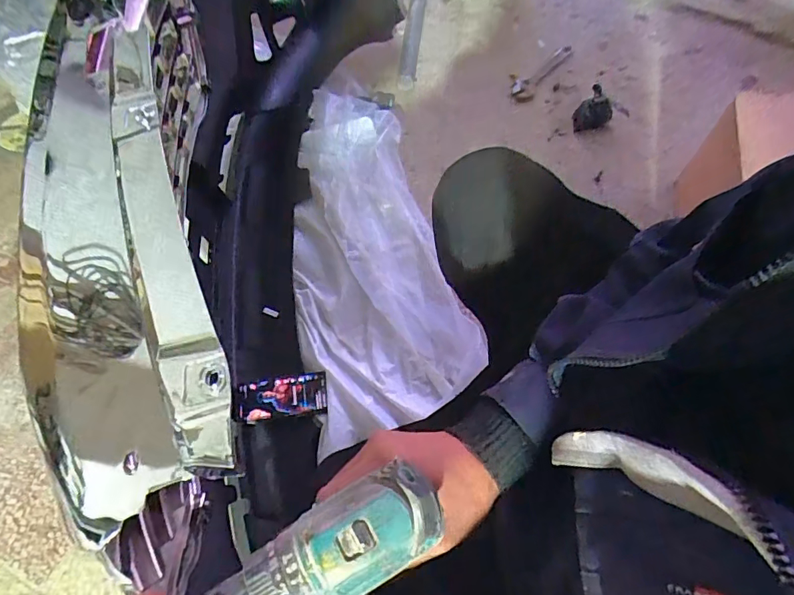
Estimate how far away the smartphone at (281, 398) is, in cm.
83.0
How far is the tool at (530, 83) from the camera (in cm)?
130.0
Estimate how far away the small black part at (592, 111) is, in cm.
119.0
